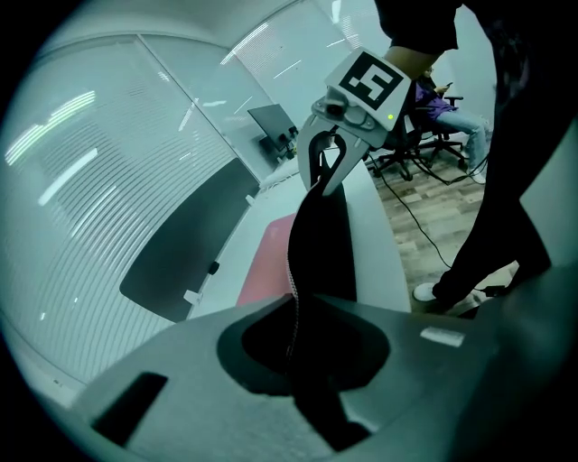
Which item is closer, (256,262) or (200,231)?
(256,262)

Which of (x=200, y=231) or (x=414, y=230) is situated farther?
(x=414, y=230)

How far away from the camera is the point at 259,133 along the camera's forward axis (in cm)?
100.2

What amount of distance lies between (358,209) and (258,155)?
91.0 cm

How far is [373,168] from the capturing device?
1497mm

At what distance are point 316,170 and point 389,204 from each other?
1290 millimetres

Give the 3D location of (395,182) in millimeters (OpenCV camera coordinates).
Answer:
(1101, -489, 1237)

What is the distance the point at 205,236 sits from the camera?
0.477 meters

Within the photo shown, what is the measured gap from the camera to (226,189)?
60.2 centimetres

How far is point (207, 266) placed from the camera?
45.8cm

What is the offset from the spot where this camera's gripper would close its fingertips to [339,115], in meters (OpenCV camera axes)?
(0.049, -0.193, 0.027)

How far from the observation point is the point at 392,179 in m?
1.289

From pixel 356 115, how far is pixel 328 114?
0.035 m

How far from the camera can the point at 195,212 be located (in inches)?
18.07

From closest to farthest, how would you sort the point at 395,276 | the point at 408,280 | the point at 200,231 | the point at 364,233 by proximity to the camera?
the point at 395,276
the point at 364,233
the point at 200,231
the point at 408,280

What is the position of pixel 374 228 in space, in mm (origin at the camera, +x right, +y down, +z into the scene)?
(150, 2, 231)

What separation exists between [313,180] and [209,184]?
538 mm

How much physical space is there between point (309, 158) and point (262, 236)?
1.052 ft

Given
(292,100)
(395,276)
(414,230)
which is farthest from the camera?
(292,100)

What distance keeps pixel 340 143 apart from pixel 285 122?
1.230 m

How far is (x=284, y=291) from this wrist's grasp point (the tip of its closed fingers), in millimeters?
152

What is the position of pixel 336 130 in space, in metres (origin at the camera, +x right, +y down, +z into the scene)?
(0.057, -0.128, 0.152)

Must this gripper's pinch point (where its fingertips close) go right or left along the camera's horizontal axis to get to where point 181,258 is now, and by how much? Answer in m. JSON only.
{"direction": "left", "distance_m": 0.387}

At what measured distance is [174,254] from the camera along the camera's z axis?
14.46 inches

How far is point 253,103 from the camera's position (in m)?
1.009

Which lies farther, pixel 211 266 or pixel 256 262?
pixel 211 266

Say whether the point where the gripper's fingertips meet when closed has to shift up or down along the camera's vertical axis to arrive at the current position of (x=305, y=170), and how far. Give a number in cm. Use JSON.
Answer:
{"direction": "up", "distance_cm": 13.3}
